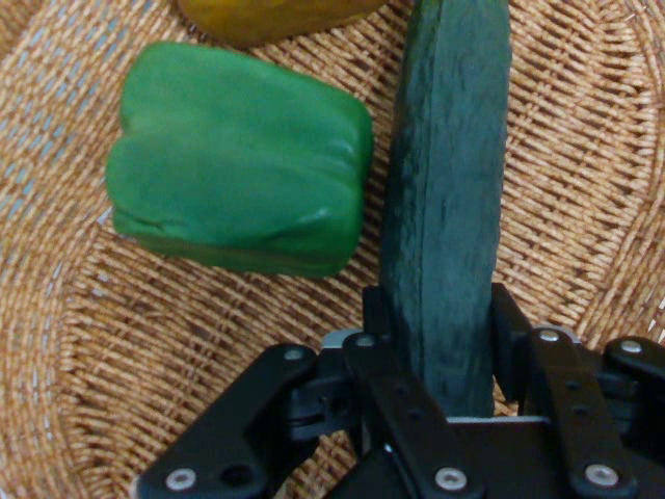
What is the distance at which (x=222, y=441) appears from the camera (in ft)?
0.371

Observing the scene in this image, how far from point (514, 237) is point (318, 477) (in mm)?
113

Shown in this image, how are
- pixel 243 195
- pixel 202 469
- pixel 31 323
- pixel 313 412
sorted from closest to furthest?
pixel 202 469 < pixel 313 412 < pixel 243 195 < pixel 31 323

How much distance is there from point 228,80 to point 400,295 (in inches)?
3.35

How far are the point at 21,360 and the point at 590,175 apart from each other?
0.222 meters

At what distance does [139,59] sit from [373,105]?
89 millimetres

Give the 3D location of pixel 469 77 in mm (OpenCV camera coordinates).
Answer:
(39, -49, 180)

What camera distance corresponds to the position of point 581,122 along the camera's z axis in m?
0.240

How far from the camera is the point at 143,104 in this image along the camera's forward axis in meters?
0.195

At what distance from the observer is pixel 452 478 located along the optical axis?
0.095 m

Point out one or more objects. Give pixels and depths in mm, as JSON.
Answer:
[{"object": "long dark green cucumber", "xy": [446, 197], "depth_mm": 176}, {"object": "green bell pepper", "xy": [239, 178], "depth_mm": 189}, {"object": "wicker basket", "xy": [135, 344], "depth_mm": 236}, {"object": "brownish-yellow fruit", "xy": [265, 16], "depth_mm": 231}]

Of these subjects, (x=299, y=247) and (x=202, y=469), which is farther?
(x=299, y=247)

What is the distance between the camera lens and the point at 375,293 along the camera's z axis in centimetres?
18.5

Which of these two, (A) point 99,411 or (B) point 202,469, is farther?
(A) point 99,411

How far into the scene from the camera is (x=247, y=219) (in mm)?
188

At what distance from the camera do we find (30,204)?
0.785 ft

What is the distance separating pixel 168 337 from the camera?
0.236 metres

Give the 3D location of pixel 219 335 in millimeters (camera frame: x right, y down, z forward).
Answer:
(-42, 32, 235)
